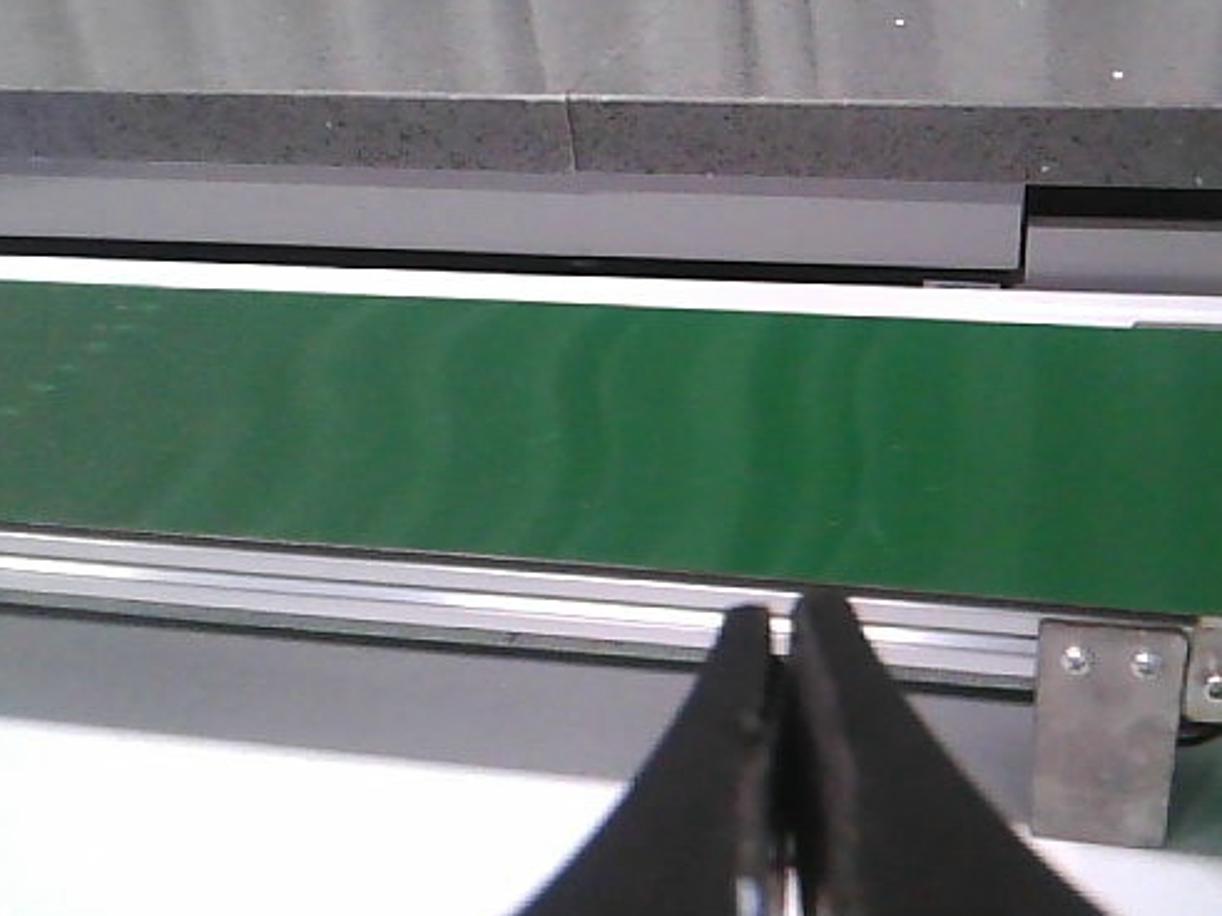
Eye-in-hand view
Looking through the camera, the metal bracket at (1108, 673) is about 29 cm away.
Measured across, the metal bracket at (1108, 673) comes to 3 cm.
